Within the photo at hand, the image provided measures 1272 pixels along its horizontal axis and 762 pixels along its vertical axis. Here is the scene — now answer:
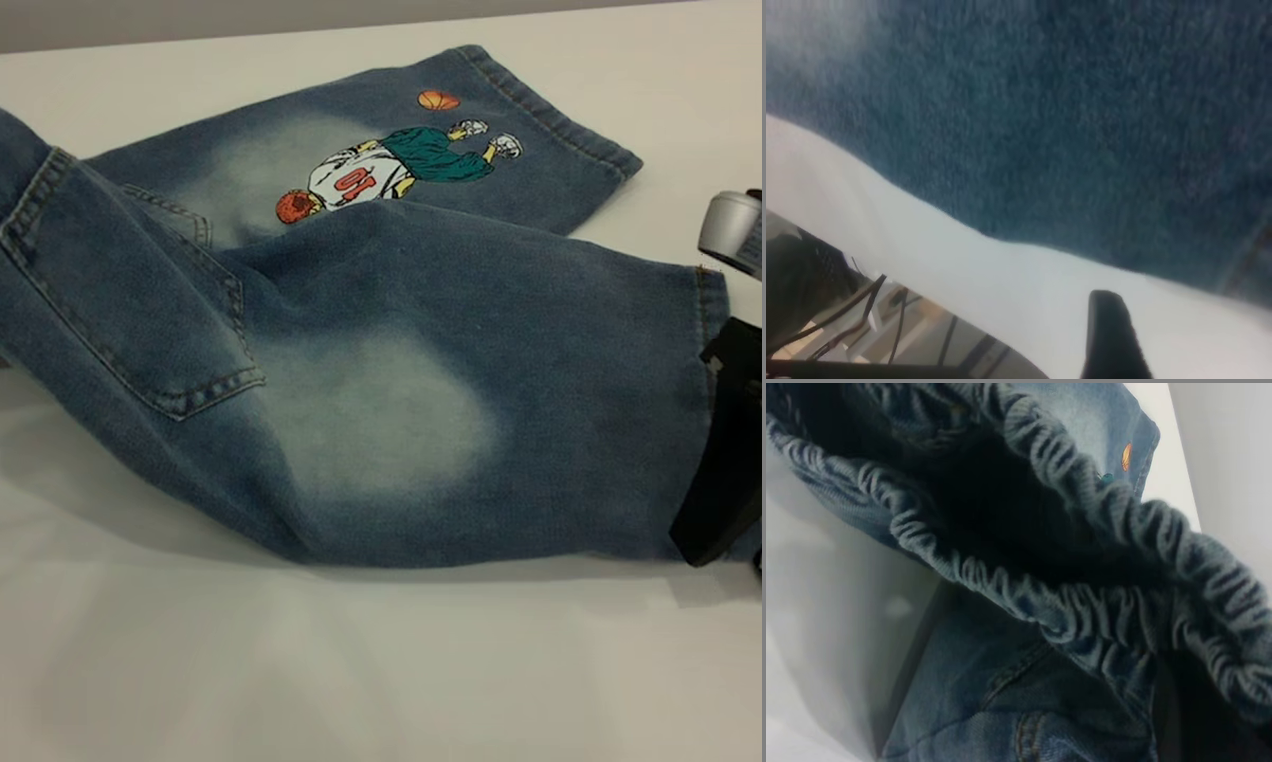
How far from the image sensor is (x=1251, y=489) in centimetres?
72.0

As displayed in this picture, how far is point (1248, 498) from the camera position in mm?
738

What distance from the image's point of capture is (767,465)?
8.26 inches

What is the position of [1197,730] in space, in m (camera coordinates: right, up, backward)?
(0.031, -0.027, -0.088)

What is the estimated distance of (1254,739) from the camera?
0.291ft

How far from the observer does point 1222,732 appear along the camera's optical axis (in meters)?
0.087

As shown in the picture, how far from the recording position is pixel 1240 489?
0.729 metres

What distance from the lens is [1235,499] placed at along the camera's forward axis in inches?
29.52

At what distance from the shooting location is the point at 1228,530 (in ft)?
2.665

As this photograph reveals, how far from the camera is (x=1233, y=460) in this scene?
2.265 feet

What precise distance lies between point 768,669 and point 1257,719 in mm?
214

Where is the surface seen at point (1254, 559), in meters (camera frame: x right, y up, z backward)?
(0.399, 0.032, -0.850)

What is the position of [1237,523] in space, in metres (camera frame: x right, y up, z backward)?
(0.346, 0.089, -0.792)
